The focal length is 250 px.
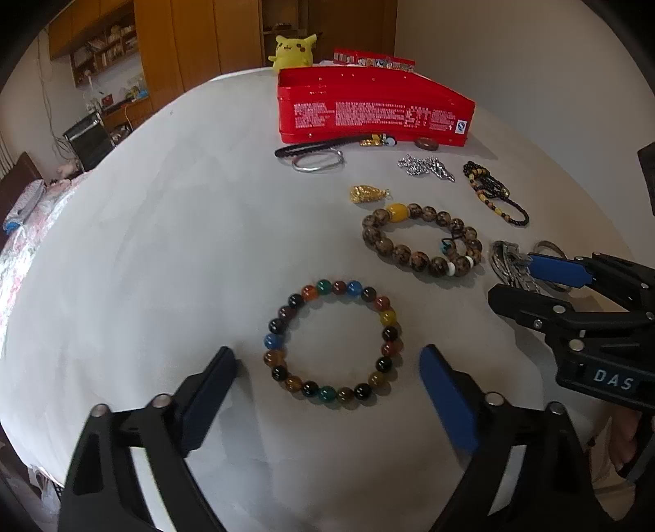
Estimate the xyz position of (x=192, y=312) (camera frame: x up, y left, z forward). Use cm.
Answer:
(-1.8, 7.5, 12.5)

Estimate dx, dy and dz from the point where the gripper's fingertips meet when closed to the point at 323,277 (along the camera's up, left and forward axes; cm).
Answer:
(3.5, 0.2, 0.8)

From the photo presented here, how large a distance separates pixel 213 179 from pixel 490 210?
0.252 m

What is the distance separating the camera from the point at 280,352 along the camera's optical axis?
0.113 m

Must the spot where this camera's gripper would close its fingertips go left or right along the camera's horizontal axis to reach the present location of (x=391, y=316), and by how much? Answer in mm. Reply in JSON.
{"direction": "right", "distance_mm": 32}

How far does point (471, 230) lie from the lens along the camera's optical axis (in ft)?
0.497

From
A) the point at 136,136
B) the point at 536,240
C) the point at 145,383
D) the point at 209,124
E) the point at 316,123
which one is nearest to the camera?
the point at 145,383

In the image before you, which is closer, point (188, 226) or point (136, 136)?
point (188, 226)

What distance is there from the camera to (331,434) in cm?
9.2

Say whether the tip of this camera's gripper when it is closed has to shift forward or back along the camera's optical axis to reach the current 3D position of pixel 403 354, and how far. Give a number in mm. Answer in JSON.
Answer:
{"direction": "back", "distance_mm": 18}

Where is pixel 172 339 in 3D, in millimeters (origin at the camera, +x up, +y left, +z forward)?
(-33, 83, 114)

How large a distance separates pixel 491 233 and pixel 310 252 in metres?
0.140

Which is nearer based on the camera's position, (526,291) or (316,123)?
(526,291)

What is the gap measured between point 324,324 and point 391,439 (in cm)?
6.4

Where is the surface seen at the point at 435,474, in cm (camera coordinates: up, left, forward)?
(-8.6, -4.7, 7.8)

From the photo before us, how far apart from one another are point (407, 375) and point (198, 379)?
9.0cm

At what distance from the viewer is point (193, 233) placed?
0.161m

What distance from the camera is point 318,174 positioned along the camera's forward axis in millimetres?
202

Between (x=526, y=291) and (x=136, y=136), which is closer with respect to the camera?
(x=526, y=291)

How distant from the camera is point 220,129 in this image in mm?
290

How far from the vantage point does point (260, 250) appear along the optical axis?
0.493 feet

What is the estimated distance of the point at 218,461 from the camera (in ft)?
0.267

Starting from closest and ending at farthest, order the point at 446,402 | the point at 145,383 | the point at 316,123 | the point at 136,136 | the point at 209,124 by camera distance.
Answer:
1. the point at 446,402
2. the point at 145,383
3. the point at 316,123
4. the point at 209,124
5. the point at 136,136

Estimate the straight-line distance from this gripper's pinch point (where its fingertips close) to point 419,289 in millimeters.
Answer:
59

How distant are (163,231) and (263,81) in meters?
0.655

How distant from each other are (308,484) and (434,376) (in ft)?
0.231

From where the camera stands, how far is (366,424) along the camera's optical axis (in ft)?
0.309
